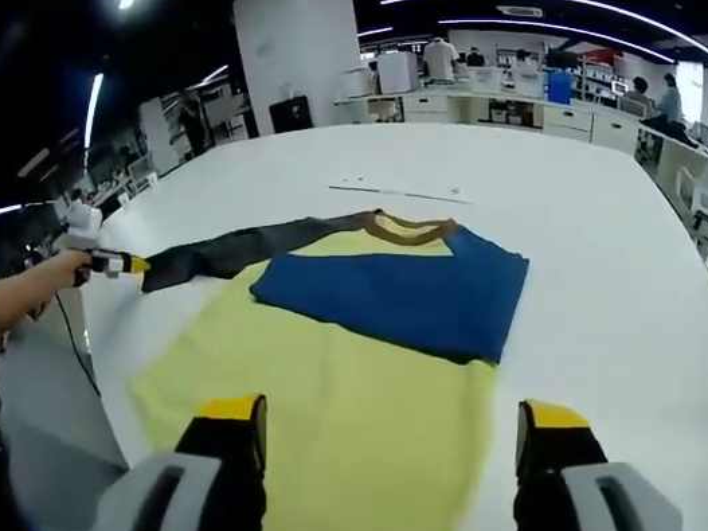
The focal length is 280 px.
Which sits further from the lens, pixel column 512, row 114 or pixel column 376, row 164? pixel column 512, row 114
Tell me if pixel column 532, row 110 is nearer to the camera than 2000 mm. no
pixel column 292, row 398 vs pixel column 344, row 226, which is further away pixel column 344, row 226
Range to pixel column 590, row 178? 428 mm
